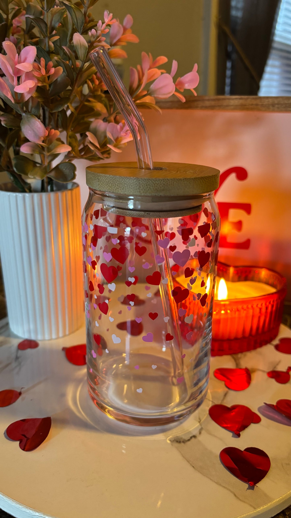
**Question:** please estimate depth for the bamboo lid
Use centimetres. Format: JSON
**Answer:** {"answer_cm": 25.2}

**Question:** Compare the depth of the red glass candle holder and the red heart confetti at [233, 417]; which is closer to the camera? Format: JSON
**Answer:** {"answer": "red heart confetti"}

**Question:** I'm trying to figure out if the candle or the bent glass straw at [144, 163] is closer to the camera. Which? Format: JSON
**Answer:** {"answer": "bent glass straw"}

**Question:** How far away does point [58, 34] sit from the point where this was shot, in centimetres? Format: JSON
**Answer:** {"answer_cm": 31.2}

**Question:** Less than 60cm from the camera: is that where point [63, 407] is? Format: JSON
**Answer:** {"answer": true}

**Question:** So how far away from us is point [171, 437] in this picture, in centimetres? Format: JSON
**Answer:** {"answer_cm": 28.8}

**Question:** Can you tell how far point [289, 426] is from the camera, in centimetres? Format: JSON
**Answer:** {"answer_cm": 29.7}

